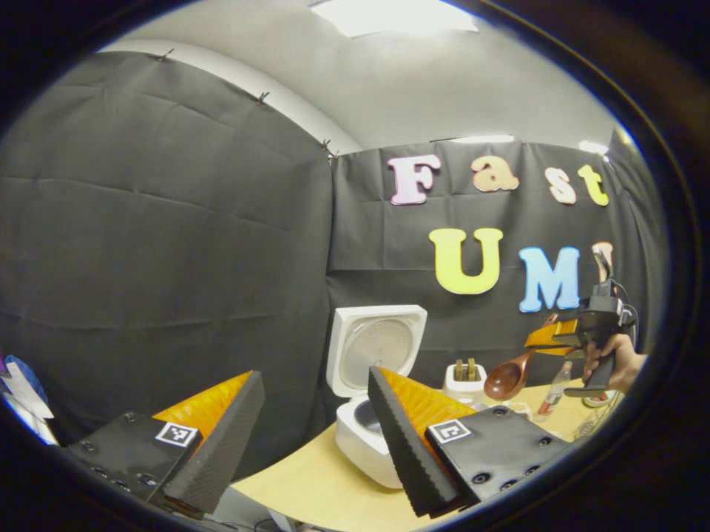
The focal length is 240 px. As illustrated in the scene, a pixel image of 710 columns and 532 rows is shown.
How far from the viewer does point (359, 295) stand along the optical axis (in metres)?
1.170

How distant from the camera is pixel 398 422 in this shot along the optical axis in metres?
0.083

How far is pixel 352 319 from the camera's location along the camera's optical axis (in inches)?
18.97

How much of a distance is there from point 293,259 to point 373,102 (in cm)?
256.0

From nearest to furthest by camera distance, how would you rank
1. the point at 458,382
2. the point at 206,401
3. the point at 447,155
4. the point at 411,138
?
the point at 206,401, the point at 458,382, the point at 447,155, the point at 411,138

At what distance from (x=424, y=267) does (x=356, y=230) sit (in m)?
0.444

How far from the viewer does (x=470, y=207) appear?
3.404 feet

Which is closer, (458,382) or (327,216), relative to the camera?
(458,382)

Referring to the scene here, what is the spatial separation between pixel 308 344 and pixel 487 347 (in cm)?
85.7

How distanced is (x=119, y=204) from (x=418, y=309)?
2.721 feet

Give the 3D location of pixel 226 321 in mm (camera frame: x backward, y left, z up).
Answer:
(-703, 434, -219)

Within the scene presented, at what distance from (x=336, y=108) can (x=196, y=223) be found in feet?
9.158

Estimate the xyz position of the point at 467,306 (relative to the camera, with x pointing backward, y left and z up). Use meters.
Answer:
(-0.954, -0.504, -0.197)

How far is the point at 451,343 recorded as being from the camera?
947 mm

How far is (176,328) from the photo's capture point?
52.1cm

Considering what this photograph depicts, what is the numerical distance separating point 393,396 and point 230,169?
2.992 ft

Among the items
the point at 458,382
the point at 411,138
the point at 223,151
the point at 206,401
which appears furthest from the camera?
the point at 411,138

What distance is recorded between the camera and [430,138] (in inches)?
107.09

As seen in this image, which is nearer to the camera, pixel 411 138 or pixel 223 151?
pixel 223 151

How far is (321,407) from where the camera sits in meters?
1.079

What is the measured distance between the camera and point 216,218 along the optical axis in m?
0.671

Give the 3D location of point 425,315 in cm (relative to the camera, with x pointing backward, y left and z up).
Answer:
(-59.1, -18.9, -14.6)
